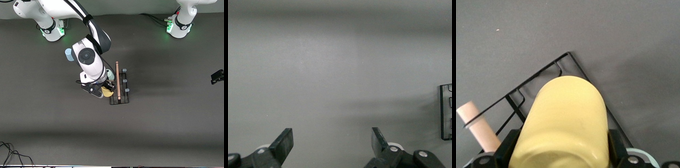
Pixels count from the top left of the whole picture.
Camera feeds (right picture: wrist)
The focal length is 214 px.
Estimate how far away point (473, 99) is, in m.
0.373
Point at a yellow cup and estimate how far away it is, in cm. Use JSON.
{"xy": [559, 138], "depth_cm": 11.4}
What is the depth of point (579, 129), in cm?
12.3
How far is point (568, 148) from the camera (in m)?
0.111
